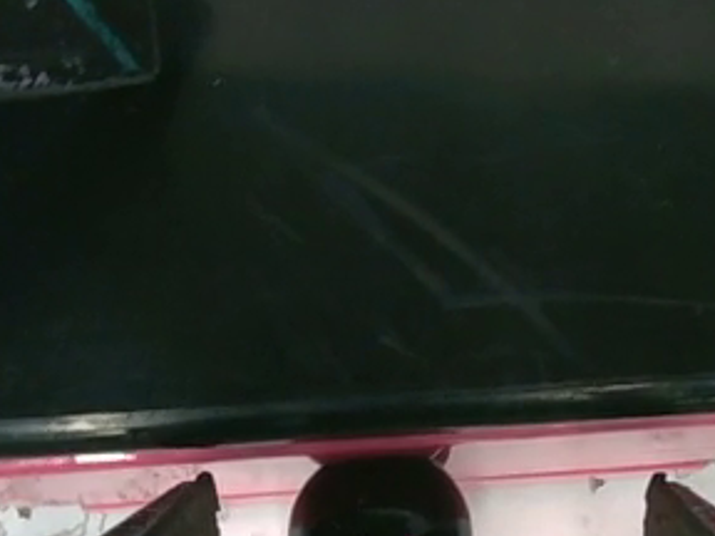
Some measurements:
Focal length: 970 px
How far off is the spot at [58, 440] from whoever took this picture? Judging by eye, the spot at [58, 440] is 13.6 centimeters from the camera.
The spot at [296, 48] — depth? The distance from the camera to the spot at [296, 48] is 14.9 centimeters.
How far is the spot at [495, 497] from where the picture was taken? The spot at [495, 497] sits 30.5 centimeters from the camera.
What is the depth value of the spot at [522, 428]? The camera is separated from the spot at [522, 428] by 13.4 centimeters.
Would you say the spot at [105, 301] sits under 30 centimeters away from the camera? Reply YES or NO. YES
